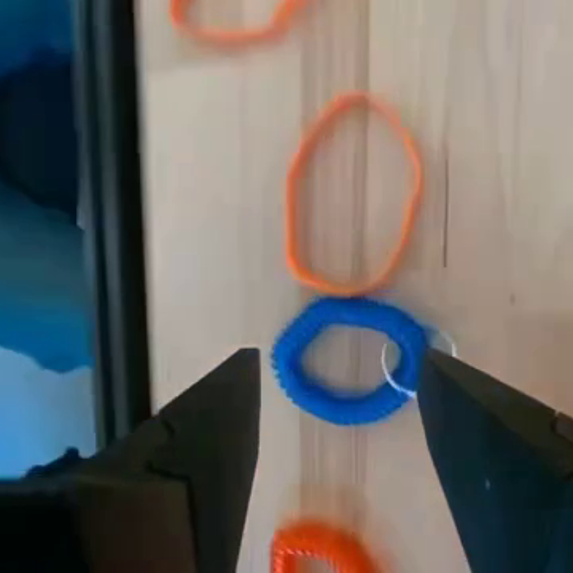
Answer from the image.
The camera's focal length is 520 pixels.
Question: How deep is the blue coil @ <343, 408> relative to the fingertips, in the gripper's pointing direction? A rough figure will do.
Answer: 2 in

